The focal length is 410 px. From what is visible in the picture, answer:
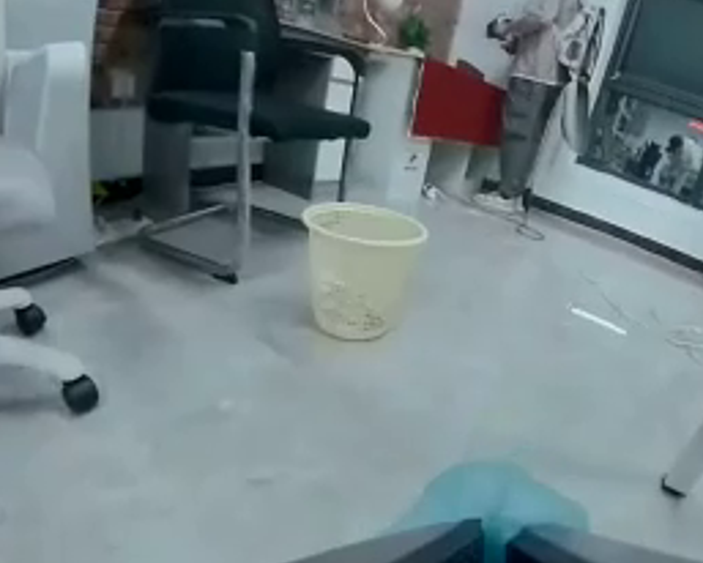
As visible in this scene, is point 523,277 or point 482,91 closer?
point 523,277

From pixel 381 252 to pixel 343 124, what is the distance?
0.543m

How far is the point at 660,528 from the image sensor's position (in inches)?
18.91

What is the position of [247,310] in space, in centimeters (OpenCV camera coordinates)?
(-24.5, 6.5, 100.6)

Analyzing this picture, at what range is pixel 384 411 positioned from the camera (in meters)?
0.734

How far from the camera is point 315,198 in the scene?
6.351 feet

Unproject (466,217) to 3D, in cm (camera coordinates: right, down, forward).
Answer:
(58.5, -34.5, 210.6)

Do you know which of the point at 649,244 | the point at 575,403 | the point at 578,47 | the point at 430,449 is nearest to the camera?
the point at 430,449

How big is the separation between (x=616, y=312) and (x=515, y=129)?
4.524 feet

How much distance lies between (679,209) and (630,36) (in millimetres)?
1297

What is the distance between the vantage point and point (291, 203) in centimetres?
185.4

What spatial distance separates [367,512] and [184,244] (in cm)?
104.3

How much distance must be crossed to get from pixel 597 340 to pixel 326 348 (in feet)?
2.599

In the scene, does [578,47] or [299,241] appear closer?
[299,241]

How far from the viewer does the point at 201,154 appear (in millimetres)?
1818

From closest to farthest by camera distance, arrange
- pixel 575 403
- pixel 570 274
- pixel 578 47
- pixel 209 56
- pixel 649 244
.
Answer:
pixel 575 403 → pixel 209 56 → pixel 570 274 → pixel 578 47 → pixel 649 244

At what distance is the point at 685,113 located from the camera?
2.147 m

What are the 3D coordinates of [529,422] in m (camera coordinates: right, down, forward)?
(0.339, 0.277, 0.727)

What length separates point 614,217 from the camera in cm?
244.7

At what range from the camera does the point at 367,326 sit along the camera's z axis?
3.026 ft

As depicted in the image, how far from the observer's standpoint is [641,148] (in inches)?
94.55

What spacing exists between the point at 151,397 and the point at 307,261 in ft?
2.252

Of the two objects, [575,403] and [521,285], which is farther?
[521,285]
